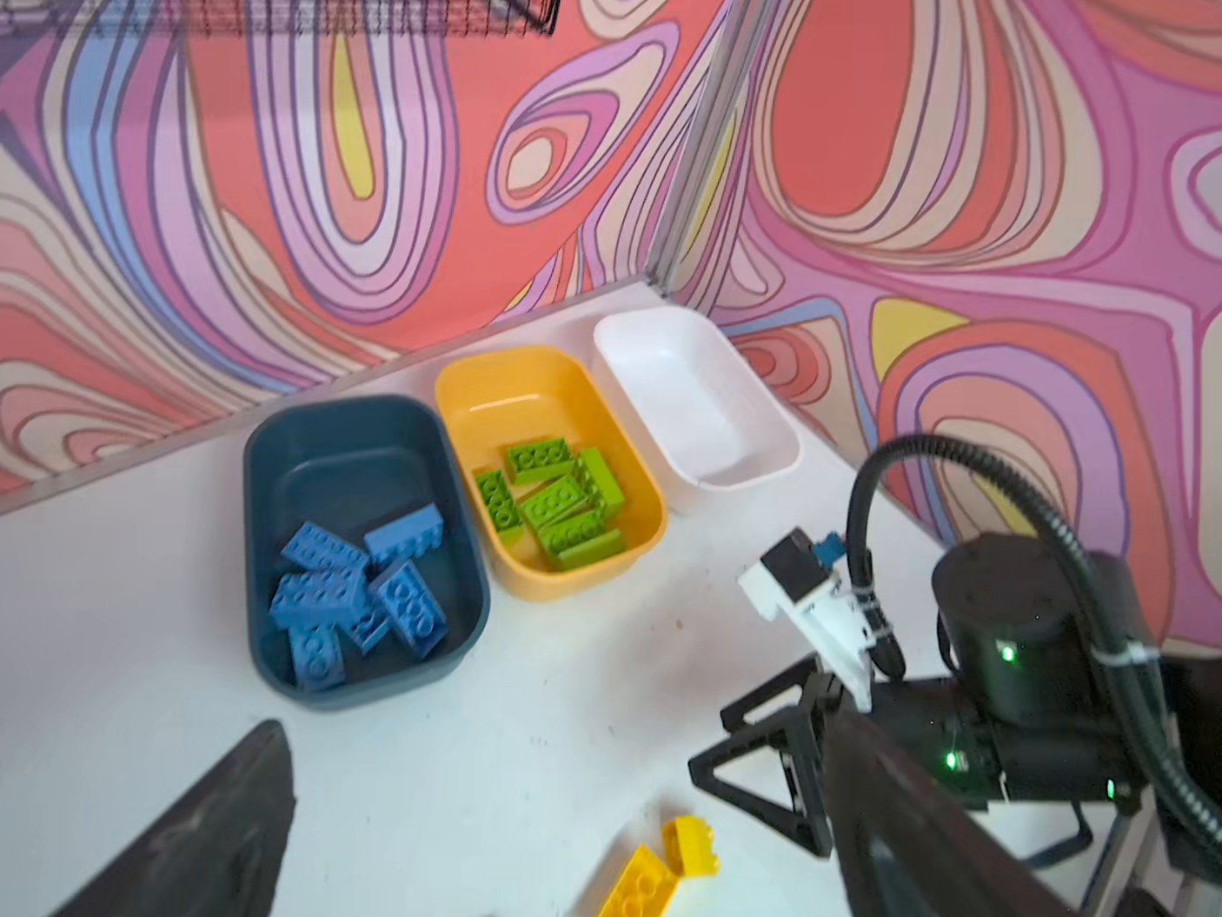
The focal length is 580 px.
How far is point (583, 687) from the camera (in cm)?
47.4
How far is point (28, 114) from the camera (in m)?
0.374
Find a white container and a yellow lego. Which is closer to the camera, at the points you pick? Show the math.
White container: at (711, 428), depth ≈ 68.6 cm
Yellow lego: at (641, 895), depth ≈ 37.5 cm
Compare the depths: 37.5 < 68.6
Closer: yellow lego
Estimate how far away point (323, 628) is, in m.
0.451
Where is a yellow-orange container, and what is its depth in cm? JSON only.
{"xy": [520, 395], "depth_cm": 65.2}
